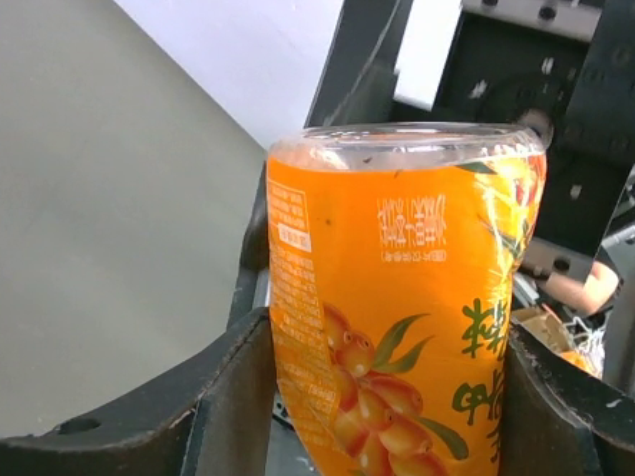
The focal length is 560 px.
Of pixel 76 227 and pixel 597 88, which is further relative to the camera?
pixel 76 227

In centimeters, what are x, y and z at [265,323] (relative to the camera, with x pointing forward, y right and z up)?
(13.7, -1.2, -2.1)

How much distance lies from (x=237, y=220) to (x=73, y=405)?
292 mm

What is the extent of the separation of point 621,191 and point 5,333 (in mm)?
349

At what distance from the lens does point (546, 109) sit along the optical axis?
191 millimetres

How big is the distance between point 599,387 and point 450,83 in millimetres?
143

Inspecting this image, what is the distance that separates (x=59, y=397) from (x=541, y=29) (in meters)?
0.342

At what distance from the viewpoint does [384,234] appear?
10.4 cm

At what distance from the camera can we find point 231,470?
3.3 centimetres

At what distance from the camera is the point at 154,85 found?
2.042 feet

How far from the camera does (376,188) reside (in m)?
0.103

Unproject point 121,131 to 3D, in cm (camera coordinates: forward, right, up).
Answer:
(54.0, -18.0, 9.9)

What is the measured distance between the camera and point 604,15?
16.9 cm

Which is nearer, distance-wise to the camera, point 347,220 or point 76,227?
point 347,220

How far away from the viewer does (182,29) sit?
2.232ft

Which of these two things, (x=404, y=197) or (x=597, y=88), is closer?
(x=404, y=197)

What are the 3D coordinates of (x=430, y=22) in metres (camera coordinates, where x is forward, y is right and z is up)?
(0.649, 0.133, 0.253)

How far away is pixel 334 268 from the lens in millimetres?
110

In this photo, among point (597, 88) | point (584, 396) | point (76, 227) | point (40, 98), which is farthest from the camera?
point (40, 98)

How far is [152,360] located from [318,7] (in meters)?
0.440

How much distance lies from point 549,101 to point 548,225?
0.045m

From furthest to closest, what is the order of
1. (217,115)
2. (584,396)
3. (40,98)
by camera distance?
1. (217,115)
2. (40,98)
3. (584,396)

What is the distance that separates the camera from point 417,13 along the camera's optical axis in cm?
64.5
